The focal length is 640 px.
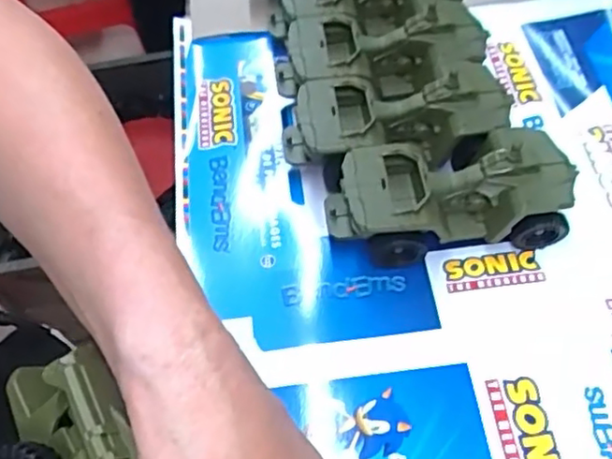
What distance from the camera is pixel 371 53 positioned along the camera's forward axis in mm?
575

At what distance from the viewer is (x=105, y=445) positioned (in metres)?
0.204

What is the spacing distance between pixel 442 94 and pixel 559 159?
0.104 m

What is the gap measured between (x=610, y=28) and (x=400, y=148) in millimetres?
314

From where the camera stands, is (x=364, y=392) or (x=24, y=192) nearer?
(x=24, y=192)

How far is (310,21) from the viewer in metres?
0.587

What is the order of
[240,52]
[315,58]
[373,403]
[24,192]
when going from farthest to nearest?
[240,52]
[315,58]
[373,403]
[24,192]

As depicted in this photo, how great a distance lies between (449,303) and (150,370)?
362 mm

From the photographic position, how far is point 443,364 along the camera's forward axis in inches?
18.99

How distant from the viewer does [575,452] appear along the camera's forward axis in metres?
0.440

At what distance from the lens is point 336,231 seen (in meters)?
0.519

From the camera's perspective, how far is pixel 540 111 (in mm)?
602

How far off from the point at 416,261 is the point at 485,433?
13.8cm

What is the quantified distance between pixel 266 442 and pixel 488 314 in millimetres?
347

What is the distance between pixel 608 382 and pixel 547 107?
0.867ft

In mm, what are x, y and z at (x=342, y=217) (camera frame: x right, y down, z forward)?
(29, -9, 513)

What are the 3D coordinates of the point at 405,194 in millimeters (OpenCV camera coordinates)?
(79, -28, 508)

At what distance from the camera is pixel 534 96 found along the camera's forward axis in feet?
1.995

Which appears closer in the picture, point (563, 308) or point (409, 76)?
point (563, 308)

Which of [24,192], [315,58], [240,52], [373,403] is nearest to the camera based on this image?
[24,192]

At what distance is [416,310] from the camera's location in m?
0.507

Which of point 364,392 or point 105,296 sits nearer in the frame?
point 105,296

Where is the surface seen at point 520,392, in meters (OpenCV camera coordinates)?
(0.157, 0.119, 0.467)
